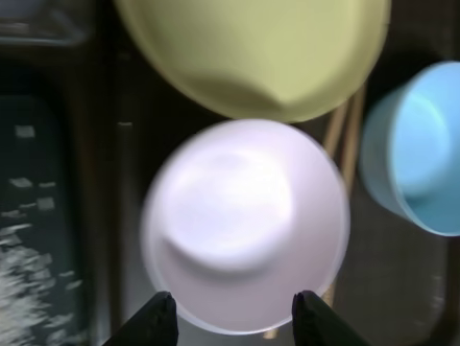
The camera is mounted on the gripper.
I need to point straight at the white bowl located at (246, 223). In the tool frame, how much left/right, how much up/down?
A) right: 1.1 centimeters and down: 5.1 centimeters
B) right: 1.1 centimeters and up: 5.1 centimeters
A)
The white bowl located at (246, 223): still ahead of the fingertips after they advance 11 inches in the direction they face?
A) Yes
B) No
B)
